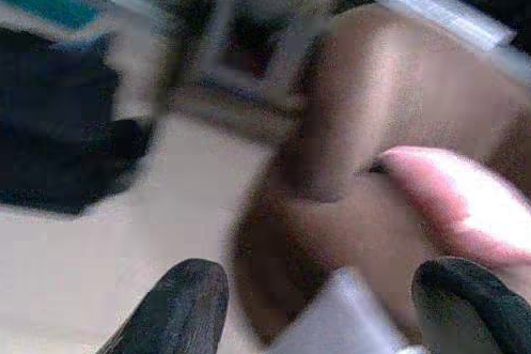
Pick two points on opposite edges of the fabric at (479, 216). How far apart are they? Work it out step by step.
Actual span ≈ 36.1 cm
Opposite edges: (409, 147), (526, 263)
Span in pixels = √((526 − 409)² + (263 − 147)²) = 165 px
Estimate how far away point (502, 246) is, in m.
0.832
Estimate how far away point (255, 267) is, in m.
0.983
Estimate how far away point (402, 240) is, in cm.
86.6
